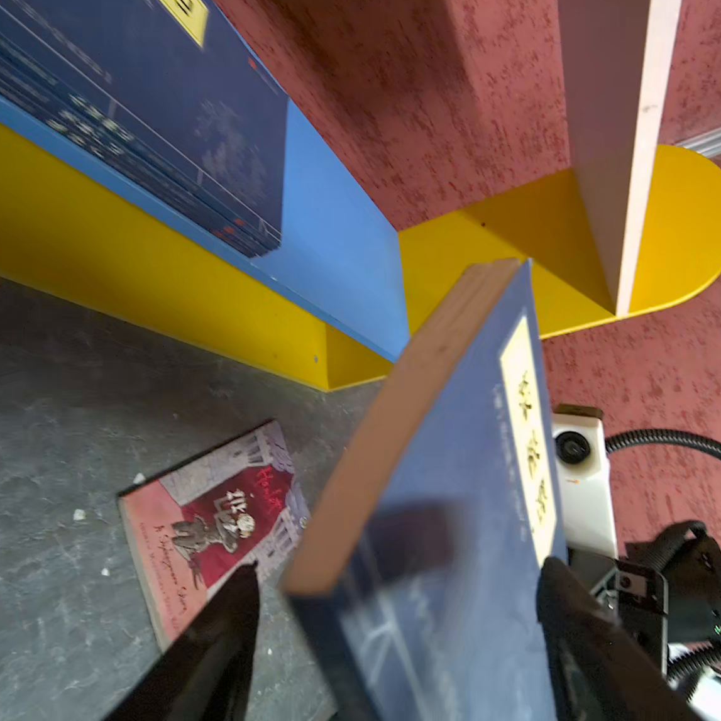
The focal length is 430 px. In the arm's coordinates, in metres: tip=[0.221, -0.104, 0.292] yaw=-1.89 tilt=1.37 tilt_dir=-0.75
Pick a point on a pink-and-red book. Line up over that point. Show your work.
Pink-and-red book: at (219, 522)
Where the gripper would land: (395, 587)
Error right in the picture ~ 0.206 m (measured parallel to the ground, though from here the point appears left of the landing spot)
Error up in the picture ~ 0.093 m
Picture right, in the arm's axes = (cos(yaw), sin(yaw)) = (cos(-1.89), sin(-1.89)) = (-0.314, -0.949)
Picture up, in the arm's axes = (-sin(yaw), cos(yaw)) = (0.949, -0.314)
Move = error right * picture right + error up * picture up = 0.206 * (-0.314, -0.949) + 0.093 * (0.949, -0.314) = (0.024, -0.225) m
Goal = tip + move = (0.221, -0.104) + (0.024, -0.225) = (0.245, -0.329) m
Length of the move = sqrt(0.024**2 + (-0.225)**2) = 0.226 m
Lined up to begin with (within 0.02 m)? 0.226 >= 0.02, so no
